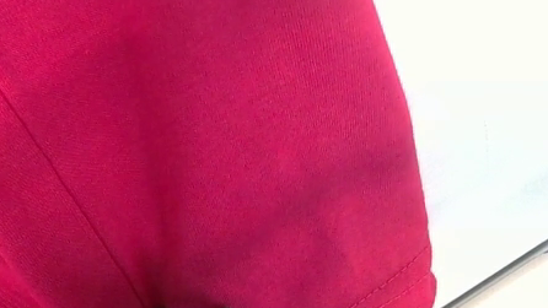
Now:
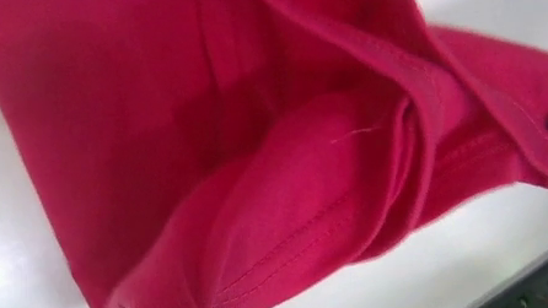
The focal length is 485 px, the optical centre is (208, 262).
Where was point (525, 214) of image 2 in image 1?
out of view
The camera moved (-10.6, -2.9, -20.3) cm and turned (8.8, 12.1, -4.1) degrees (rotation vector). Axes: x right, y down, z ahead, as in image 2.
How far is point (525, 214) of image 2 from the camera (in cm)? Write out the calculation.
Match in image 1: out of view, so can't triangulate
Depth ≈ 42.3 cm
